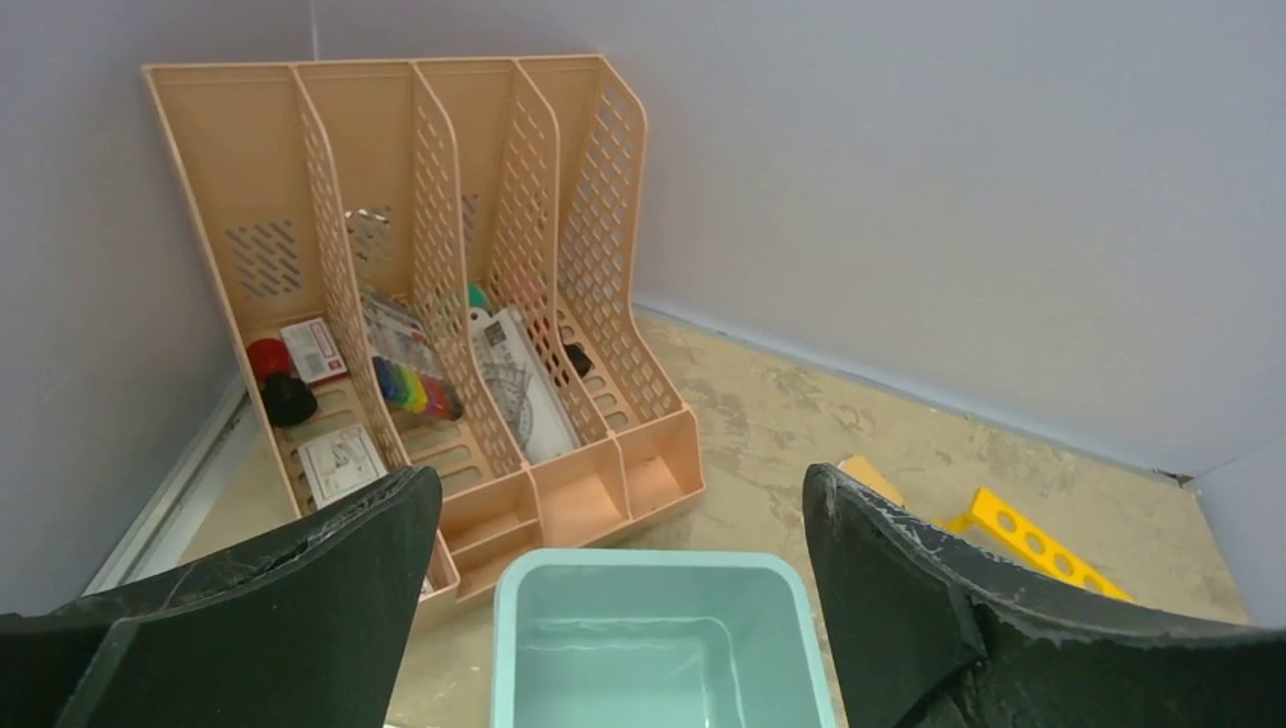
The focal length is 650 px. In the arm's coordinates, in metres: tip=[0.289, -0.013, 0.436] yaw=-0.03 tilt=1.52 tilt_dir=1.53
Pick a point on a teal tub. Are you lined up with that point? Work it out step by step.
Teal tub: pixel (514, 605)
Where the gripper would land, going straight down: below the picture
Offset right in the picture ≈ 0.004 m
Offset up in the picture ≈ 0.064 m
Picture right, in the arm's axes = (cos(yaw), sin(yaw)) = (cos(-0.03), sin(-0.03)) = (1.000, -0.030)
Picture up, in the arm's axes = (-sin(yaw), cos(yaw)) = (0.030, 1.000)
Move = offset right · picture right + offset up · picture up = 0.004 · (1.000, -0.030) + 0.064 · (0.030, 1.000) = (0.006, 0.064) m
Target = tip + move = (0.289, -0.013) + (0.006, 0.064) = (0.295, 0.051) m
Length of the move = √(0.006² + 0.064²) = 0.064 m
Lined up (within 0.02 m)? 0.064 ≥ 0.02, so no
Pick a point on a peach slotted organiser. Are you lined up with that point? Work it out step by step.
Peach slotted organiser: pixel (457, 184)
Where the gripper would land, going straight down: below the picture
Offset right in the picture ≈ -0.085 m
Offset up in the picture ≈ 0.319 m
Picture right, in the arm's axes = (cos(yaw), sin(yaw)) = (cos(-0.03), sin(-0.03)) = (1.000, -0.030)
Picture up, in the arm's axes = (-sin(yaw), cos(yaw)) = (0.030, 1.000)
Move = offset right · picture right + offset up · picture up = -0.085 · (1.000, -0.030) + 0.319 · (0.030, 1.000) = (-0.075, 0.322) m
Target = tip + move = (0.289, -0.013) + (-0.075, 0.322) = (0.214, 0.309) m
Length of the move = √((-0.075)² + 0.322²) = 0.331 m
Lined up (within 0.02 m)? 0.331 ≥ 0.02, so no
